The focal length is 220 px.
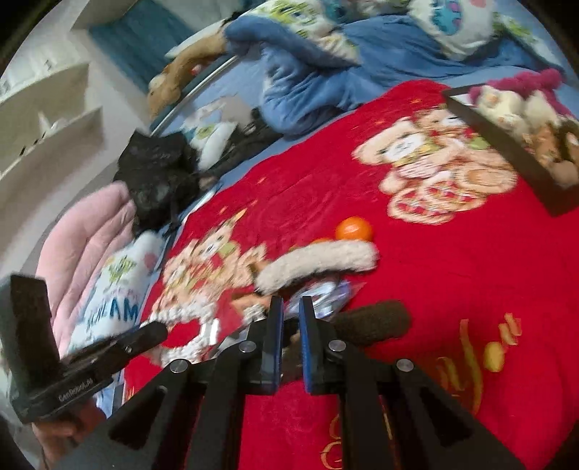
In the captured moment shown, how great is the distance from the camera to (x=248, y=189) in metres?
0.575

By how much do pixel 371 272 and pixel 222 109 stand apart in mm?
1259

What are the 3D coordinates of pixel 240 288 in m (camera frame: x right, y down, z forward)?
(-0.069, 0.064, 0.317)

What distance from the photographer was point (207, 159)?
3.394 ft

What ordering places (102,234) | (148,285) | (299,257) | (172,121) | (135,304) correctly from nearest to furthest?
(299,257) < (135,304) < (148,285) < (102,234) < (172,121)

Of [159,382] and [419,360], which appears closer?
[159,382]

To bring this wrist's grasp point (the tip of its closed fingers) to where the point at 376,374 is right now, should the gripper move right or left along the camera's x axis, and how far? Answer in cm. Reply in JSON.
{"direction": "right", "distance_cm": 3.4}

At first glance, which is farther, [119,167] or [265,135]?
[119,167]

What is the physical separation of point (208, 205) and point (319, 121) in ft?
1.483

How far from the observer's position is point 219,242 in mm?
470

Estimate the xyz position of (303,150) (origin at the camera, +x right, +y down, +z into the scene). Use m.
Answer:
(0.039, -0.241, 0.530)

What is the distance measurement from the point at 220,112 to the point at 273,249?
1.128 m

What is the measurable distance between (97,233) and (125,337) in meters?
1.026

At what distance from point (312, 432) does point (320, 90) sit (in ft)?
2.645

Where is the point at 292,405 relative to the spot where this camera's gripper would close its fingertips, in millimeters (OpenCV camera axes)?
(3, 104, 29)

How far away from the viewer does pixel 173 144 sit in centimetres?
102.4

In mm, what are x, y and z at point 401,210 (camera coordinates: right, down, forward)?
(130, -40, 231)

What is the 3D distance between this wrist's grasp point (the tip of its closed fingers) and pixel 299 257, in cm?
9.1

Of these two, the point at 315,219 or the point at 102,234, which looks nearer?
the point at 315,219

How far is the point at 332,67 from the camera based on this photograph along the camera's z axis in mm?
556

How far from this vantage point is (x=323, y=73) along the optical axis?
58.0cm

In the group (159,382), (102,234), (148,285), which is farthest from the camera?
(102,234)

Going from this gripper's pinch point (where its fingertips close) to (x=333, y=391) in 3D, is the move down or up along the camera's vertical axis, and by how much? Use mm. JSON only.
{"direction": "down", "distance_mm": 19}

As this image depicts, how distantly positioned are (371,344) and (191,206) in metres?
0.915

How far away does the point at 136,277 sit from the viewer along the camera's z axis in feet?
1.911

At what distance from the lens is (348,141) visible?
1.412 ft

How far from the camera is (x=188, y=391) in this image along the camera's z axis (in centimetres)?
6.2
